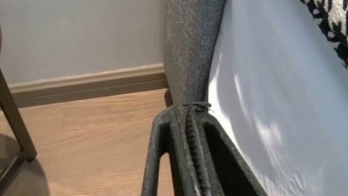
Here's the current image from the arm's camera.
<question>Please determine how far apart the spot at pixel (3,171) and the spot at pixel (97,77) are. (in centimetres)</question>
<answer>Looks like 33.2 centimetres.</answer>
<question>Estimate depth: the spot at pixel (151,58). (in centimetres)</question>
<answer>It's about 96.3 centimetres away.</answer>
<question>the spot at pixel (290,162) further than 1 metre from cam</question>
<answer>No.</answer>
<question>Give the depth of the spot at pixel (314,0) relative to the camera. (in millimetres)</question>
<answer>Estimated at 300 millimetres.</answer>
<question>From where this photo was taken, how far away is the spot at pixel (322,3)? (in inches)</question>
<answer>11.1 inches, roughly.</answer>
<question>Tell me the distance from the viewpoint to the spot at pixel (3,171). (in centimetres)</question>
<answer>80.0 centimetres from the camera.</answer>
